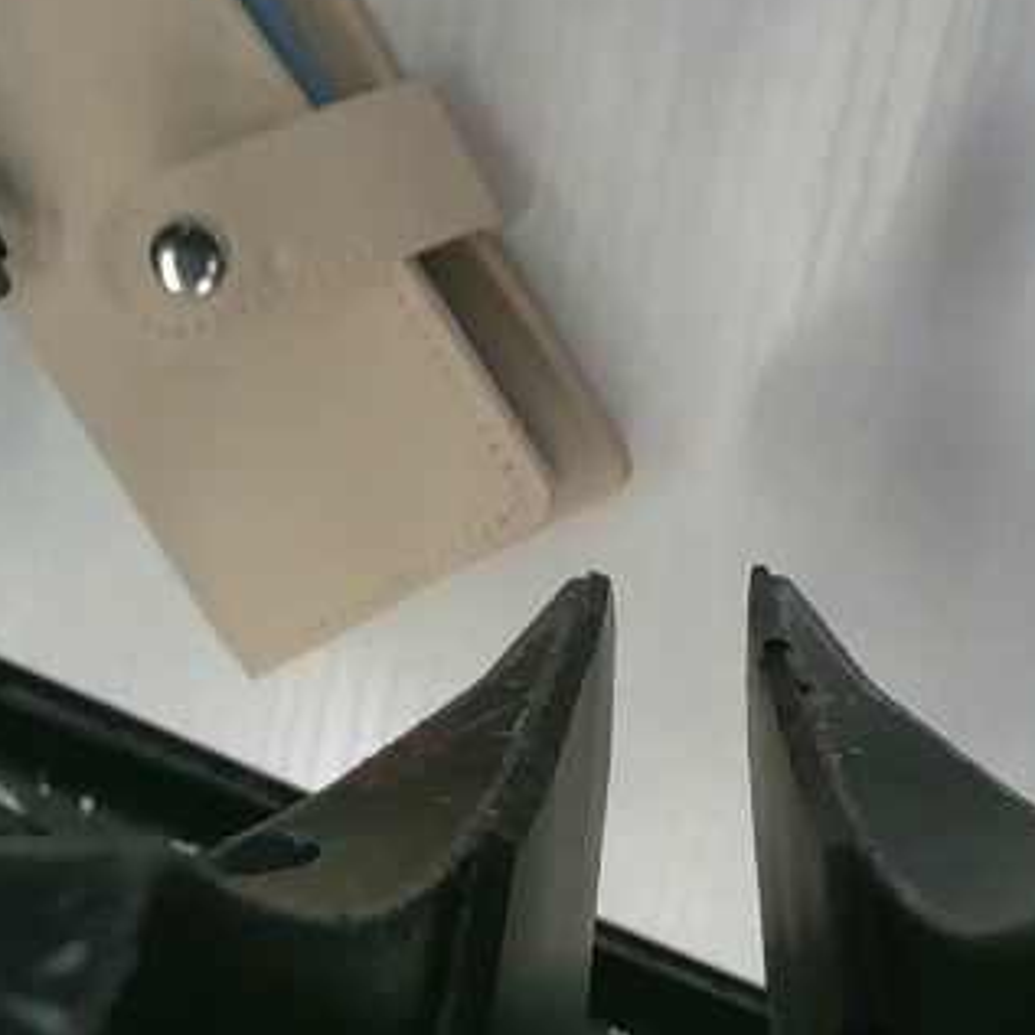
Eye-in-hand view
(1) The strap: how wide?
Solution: About 2.0 centimeters across.
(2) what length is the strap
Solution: I'd guess 4.9 centimeters.
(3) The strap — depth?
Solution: About 16.8 centimeters.
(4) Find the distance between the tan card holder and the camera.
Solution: Roughly 16.5 centimeters.
